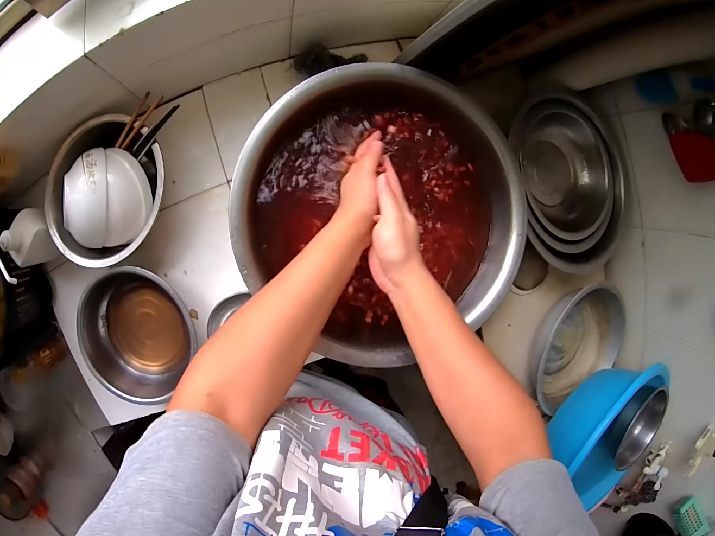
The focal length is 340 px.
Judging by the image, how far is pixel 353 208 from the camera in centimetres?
36.8

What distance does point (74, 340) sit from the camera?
446mm

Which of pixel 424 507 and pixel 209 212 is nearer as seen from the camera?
pixel 424 507

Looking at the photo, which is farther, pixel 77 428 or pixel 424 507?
pixel 77 428

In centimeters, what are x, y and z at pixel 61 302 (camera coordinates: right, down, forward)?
(-54.8, 4.8, 43.4)

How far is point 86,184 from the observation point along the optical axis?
323mm

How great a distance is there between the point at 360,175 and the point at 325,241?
89 mm

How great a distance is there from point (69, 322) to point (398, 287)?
588 mm

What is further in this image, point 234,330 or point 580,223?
point 580,223

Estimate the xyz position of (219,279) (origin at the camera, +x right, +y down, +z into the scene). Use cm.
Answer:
(-22.5, 1.7, 51.5)

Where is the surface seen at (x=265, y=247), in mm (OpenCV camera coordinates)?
(-120, -27, 429)

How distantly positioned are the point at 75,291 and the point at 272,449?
0.490m

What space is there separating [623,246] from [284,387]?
0.744 m

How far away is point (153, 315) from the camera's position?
18.50 inches

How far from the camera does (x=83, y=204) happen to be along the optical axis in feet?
1.093

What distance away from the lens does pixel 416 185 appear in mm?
488

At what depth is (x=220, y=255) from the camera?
50.7cm

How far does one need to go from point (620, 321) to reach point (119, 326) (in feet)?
3.379

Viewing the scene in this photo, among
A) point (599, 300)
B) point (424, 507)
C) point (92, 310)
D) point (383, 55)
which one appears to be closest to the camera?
point (424, 507)

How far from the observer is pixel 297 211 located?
437mm

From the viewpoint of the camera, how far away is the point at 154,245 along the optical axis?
0.455m

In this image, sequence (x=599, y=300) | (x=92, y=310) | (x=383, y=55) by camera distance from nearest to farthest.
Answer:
1. (x=92, y=310)
2. (x=383, y=55)
3. (x=599, y=300)

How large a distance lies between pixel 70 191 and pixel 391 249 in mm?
438
